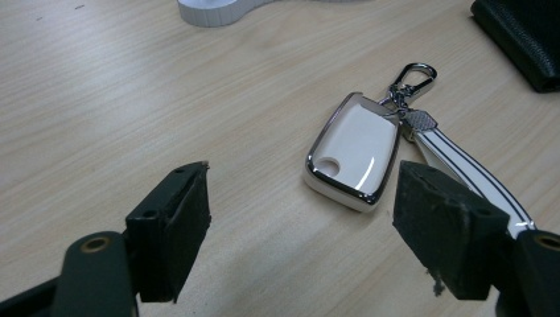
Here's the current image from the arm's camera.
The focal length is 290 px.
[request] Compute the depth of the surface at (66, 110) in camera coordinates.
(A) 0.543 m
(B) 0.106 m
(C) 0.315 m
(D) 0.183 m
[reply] (D)
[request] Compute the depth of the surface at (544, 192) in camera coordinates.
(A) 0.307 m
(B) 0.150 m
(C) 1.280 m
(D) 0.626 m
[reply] (B)
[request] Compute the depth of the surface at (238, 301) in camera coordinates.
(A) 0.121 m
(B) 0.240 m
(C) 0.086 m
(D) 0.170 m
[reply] (A)
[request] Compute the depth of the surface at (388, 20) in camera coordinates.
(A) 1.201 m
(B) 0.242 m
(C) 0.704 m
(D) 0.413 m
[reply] (B)
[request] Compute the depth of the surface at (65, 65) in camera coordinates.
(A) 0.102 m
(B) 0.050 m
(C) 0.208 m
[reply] (C)
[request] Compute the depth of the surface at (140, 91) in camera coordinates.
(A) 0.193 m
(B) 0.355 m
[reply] (A)
